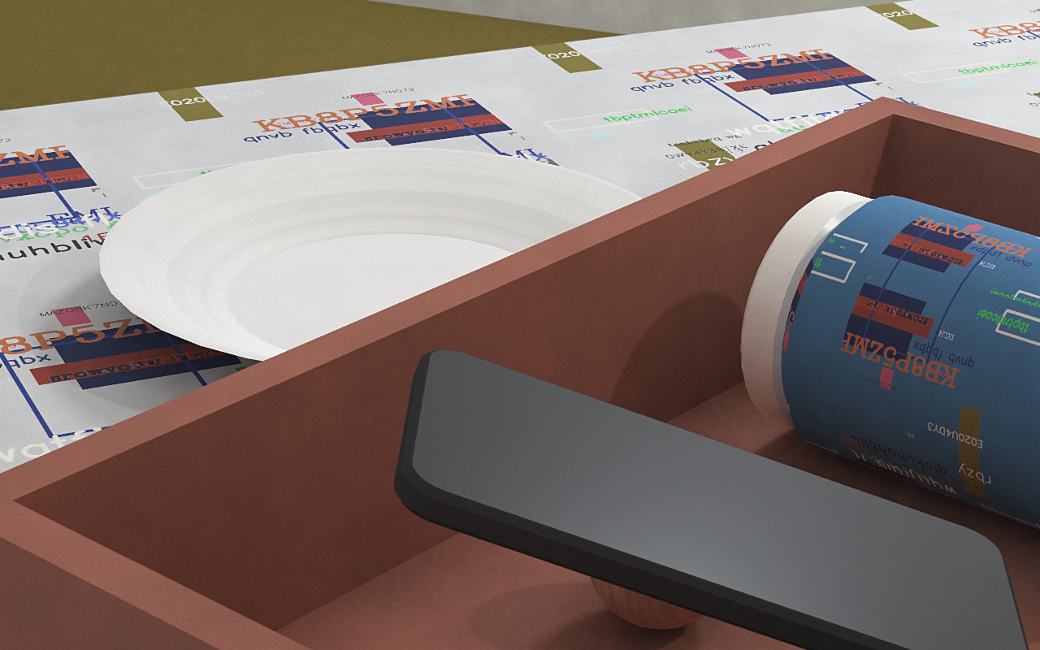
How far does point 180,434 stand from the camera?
2.039ft

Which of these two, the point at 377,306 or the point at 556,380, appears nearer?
the point at 556,380

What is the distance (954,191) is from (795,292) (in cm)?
12.3

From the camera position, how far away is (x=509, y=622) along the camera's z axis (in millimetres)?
677

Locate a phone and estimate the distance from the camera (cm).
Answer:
(692, 517), 57.3 cm

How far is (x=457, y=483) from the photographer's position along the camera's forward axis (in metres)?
0.548

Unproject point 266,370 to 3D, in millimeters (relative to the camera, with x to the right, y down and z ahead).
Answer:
(-66, 12, 651)

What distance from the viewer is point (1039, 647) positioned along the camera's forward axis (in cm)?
67.0

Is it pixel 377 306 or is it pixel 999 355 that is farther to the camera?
pixel 377 306

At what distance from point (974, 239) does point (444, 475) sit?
235 millimetres

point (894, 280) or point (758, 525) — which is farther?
point (894, 280)

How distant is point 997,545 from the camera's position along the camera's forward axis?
72.1 centimetres

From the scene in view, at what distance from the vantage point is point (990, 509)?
0.722 metres

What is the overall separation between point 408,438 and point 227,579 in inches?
4.38

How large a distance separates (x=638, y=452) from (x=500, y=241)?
0.335 metres

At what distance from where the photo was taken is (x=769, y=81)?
1.110 m

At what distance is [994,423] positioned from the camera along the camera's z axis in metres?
0.694

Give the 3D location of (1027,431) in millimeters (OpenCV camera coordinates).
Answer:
(139, 29, 687)
